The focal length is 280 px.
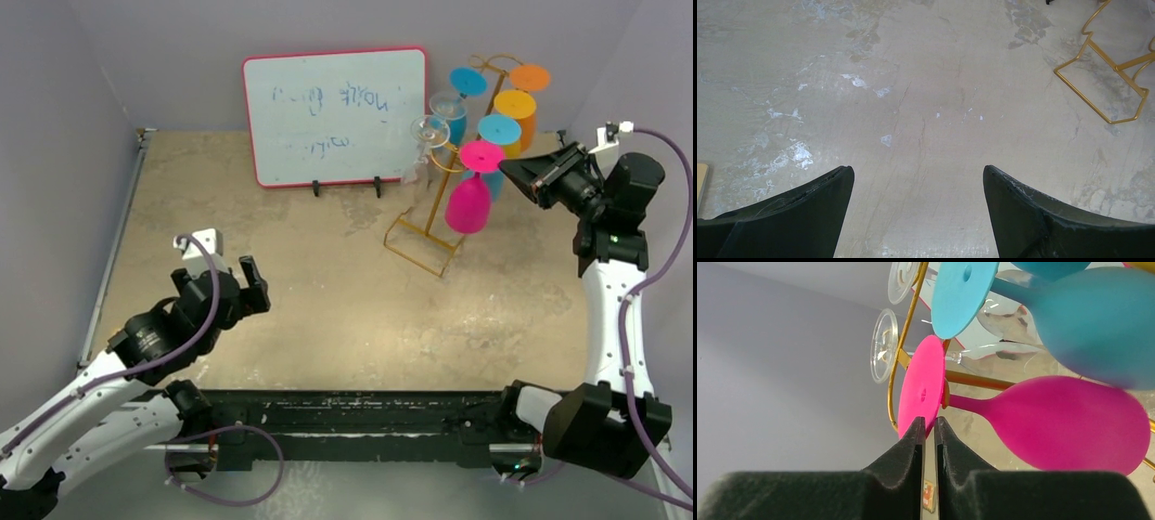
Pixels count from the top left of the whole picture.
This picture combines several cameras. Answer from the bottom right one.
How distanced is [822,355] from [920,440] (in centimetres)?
89.9

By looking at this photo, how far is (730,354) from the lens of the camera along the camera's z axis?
0.826 m

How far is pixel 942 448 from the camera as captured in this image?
9.7cm

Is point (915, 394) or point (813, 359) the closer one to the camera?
point (915, 394)

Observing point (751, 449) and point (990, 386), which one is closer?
point (990, 386)

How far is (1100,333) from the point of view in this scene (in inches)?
6.51

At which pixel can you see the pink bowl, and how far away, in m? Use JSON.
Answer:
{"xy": [1067, 421], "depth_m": 0.184}

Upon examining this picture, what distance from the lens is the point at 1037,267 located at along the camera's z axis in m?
0.256

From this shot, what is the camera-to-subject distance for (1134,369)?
17.7 cm

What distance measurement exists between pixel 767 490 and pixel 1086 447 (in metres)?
0.197

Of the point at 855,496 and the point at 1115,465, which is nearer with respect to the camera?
the point at 855,496

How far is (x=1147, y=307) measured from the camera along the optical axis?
0.162m

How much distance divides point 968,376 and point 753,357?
2.714ft

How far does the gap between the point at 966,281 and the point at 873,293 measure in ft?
2.678

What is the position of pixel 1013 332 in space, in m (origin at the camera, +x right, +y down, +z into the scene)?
(0.096, -0.065, 0.307)

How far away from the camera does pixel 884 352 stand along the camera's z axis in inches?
9.96

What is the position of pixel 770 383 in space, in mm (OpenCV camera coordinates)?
(-475, -25, 858)

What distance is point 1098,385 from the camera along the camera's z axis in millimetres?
199
